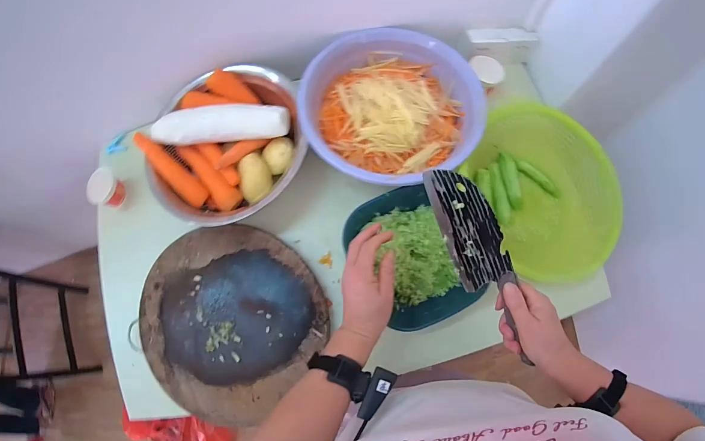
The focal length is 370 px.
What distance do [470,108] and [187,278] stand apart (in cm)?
56.4

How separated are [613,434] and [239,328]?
52.3 cm

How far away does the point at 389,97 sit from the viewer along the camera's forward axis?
0.573 meters

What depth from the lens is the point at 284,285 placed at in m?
0.572

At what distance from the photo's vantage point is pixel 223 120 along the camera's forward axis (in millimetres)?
565

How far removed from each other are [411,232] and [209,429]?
3.271ft

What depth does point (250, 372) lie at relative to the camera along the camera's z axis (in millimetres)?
535

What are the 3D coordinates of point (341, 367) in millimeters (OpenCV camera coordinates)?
(-15, 169, 402)

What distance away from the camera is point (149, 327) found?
551 mm

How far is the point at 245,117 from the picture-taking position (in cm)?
56.4

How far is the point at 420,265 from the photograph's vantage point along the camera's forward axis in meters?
0.588

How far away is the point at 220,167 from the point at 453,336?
19.50 inches

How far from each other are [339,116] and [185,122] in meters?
0.268

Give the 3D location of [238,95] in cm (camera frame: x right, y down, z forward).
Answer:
(-20.5, -22.1, 60.7)

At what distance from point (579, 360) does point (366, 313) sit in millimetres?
260

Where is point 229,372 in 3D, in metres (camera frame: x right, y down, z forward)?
(-0.203, 0.241, 0.534)

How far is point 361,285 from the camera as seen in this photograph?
442 mm

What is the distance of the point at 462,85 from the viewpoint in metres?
0.599
